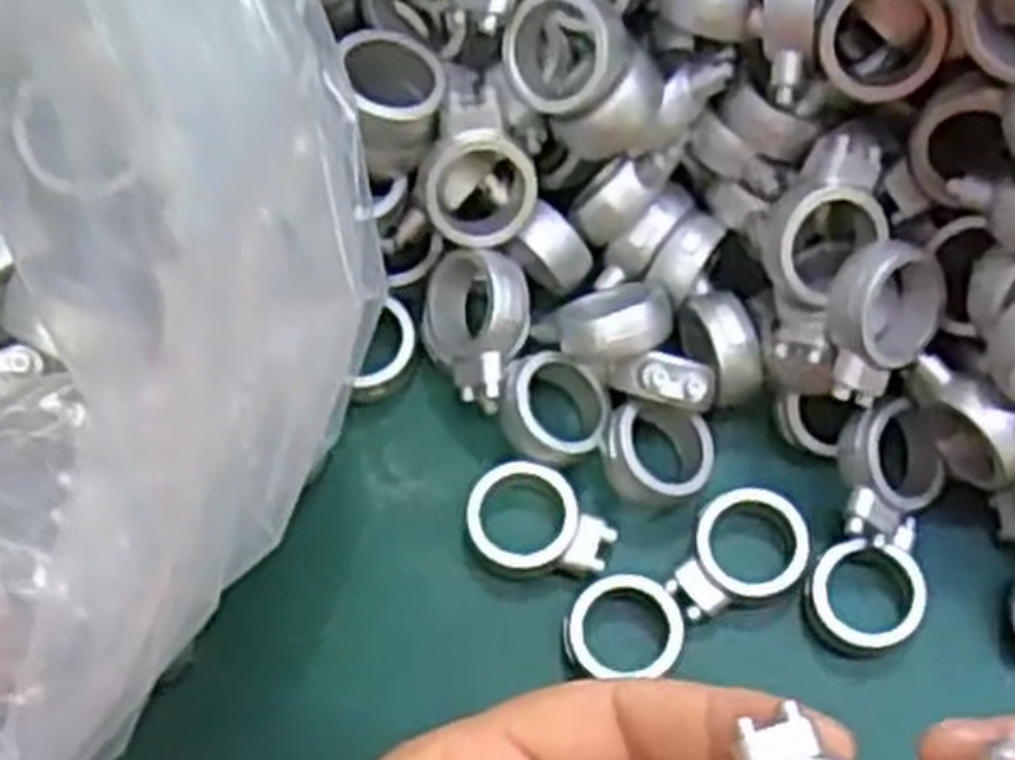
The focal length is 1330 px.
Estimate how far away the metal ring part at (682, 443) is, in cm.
31.2
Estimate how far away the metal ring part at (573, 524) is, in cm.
30.9
